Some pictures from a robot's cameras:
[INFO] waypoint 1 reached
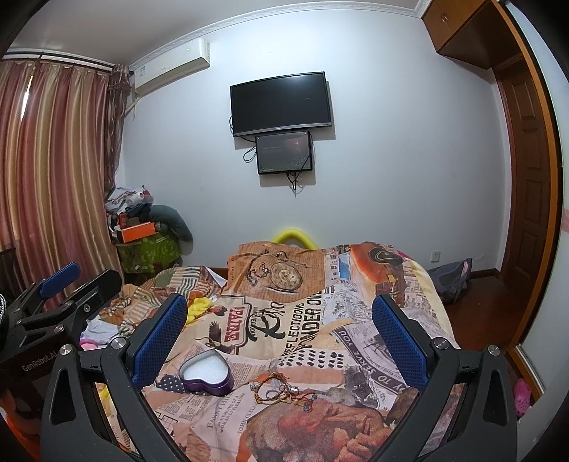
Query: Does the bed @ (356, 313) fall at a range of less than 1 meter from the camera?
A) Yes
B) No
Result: A
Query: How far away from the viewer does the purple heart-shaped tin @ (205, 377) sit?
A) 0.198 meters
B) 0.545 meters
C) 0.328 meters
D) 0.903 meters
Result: C
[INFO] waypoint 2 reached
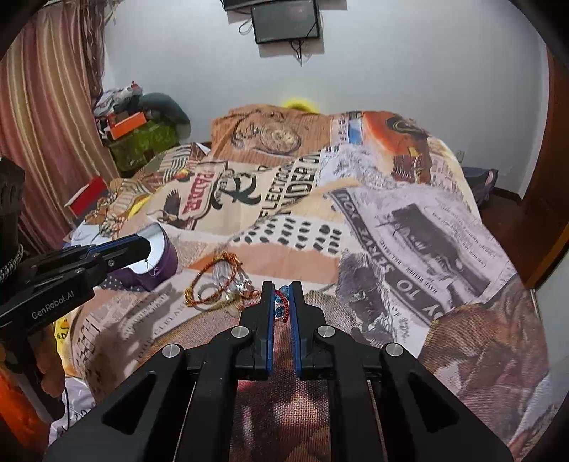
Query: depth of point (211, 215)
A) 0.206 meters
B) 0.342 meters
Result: B
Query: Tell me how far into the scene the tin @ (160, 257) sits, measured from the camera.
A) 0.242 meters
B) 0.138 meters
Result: A
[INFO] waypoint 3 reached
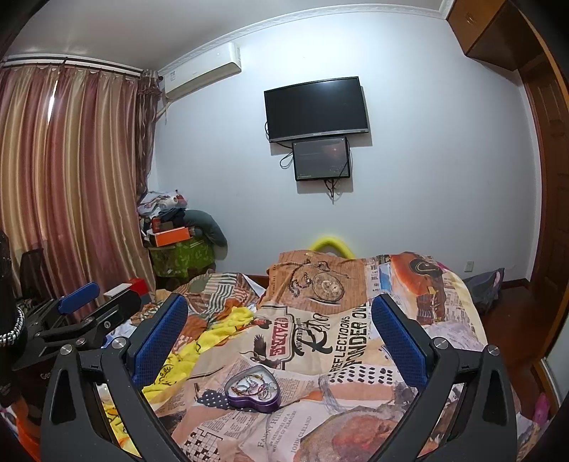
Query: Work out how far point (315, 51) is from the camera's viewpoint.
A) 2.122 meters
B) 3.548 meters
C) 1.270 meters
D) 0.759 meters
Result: C
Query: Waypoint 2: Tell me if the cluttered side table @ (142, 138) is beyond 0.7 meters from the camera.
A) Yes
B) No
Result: A
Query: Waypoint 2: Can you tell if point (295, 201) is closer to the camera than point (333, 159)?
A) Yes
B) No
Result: A
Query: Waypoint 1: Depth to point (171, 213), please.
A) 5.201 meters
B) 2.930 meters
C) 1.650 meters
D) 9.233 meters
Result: C
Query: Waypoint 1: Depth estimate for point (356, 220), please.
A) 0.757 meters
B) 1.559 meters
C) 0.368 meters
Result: B
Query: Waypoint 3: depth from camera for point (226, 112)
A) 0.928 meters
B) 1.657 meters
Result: B
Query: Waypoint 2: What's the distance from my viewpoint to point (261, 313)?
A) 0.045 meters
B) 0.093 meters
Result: B
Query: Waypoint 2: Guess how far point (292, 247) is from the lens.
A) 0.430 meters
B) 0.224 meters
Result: B
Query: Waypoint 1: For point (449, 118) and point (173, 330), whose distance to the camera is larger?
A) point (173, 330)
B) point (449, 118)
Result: B
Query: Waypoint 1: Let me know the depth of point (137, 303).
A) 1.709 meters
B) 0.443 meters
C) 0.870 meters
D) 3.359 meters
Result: C
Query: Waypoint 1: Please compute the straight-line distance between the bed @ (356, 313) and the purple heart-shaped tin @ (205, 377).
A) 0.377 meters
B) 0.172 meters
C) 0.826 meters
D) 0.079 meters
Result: A
